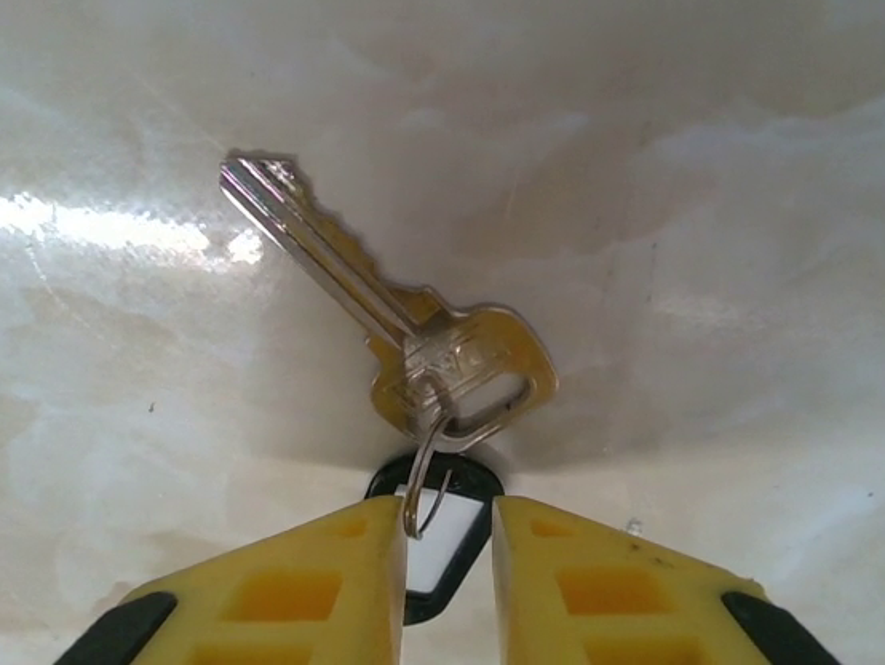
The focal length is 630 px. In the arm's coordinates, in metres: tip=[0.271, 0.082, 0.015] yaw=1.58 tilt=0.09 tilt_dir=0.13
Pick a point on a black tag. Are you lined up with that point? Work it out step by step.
Black tag: pixel (473, 481)
Spot straight below the gripper: (451, 486)
Error right in the image ≈ 0.003 m
Error up in the image ≈ 0.000 m
Image right, in the arm's axes = (cos(yaw), sin(yaw)) = (cos(1.58), sin(1.58)) = (-0.009, 1.000)
Image up, in the arm's axes = (-sin(yaw), cos(yaw)) = (-1.000, -0.009)
Move = error right × image right + error up × image up = 0.003 × (-0.009, 1.000) + 0.000 × (-1.000, -0.009) = (0.000, 0.003) m
Goal = tip + move = (0.271, 0.082) + (0.000, 0.003) = (0.271, 0.085) m
Length of the move = √(0.000² + 0.003²) = 0.003 m
Lined up (within 0.02 m)? 0.003 < 0.02, so yes
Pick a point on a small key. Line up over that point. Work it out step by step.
Small key: pixel (420, 336)
Spot straight below the gripper: (451, 486)
Error right in the image ≈ -0.005 m
Error up in the image ≈ 0.028 m
Image right, in the arm's axes = (cos(yaw), sin(yaw)) = (cos(1.58), sin(1.58)) = (-0.009, 1.000)
Image up, in the arm's axes = (-sin(yaw), cos(yaw)) = (-1.000, -0.009)
Move = error right × image right + error up × image up = -0.005 × (-0.009, 1.000) + 0.028 × (-1.000, -0.009) = (-0.028, -0.005) m
Goal = tip + move = (0.271, 0.082) + (-0.028, -0.005) = (0.243, 0.077) m
Length of the move = √((-0.028)² + (-0.005)²) = 0.028 m
Lined up before moving (within 0.02 m)? 0.028 ≥ 0.02, so no
